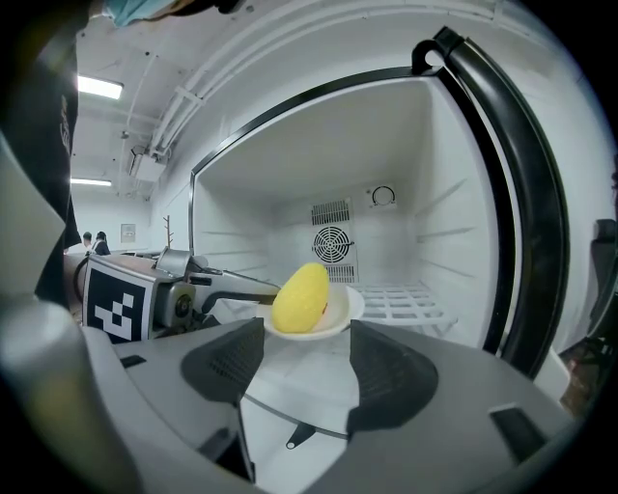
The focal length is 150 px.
Straight-line distance, the round fan grille at x=332, y=243 to the fridge at x=386, y=145: 8.3 inches.
To fit around the round fan grille at x=332, y=243, the fingers should spread 3.2 inches.
Of the fridge at x=386, y=145 and the round fan grille at x=332, y=243, the shallower in depth is the fridge.
